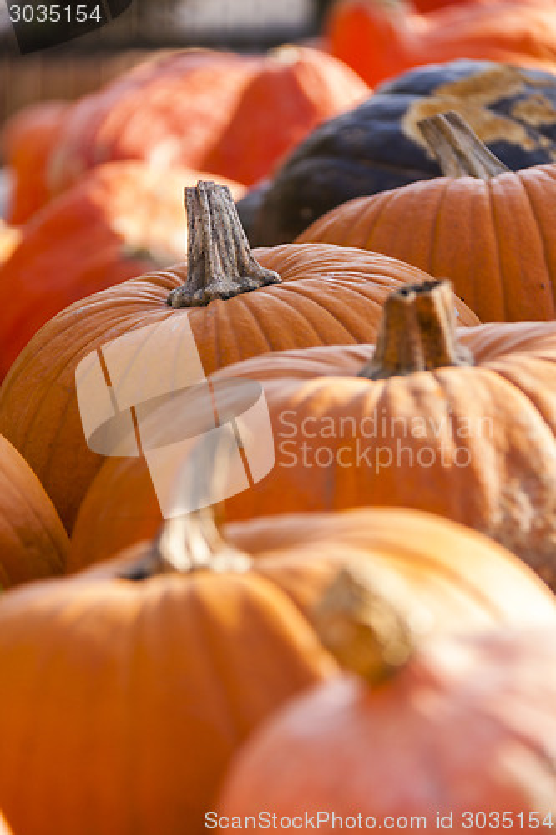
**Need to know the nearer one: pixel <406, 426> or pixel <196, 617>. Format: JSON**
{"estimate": "pixel <196, 617>"}

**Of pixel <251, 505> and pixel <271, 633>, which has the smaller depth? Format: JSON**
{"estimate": "pixel <271, 633>"}

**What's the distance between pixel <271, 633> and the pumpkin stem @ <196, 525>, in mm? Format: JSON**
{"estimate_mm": 74}

